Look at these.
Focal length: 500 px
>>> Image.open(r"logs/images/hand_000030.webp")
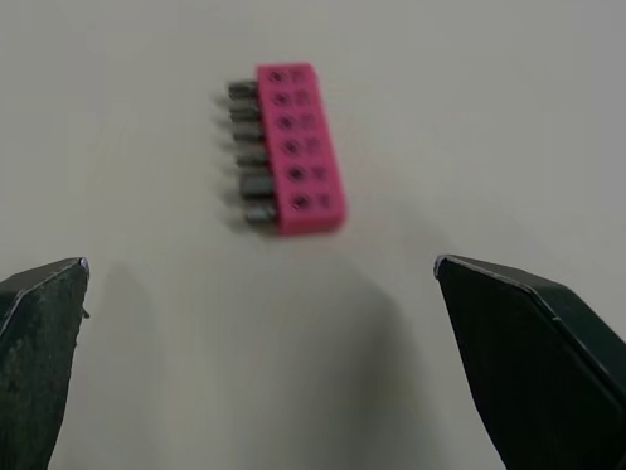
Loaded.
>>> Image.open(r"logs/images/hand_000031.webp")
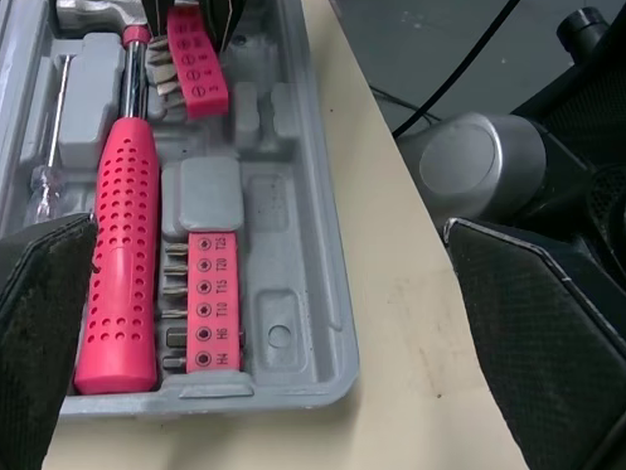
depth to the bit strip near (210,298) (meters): 0.154
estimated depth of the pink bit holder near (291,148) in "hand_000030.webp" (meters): 0.132
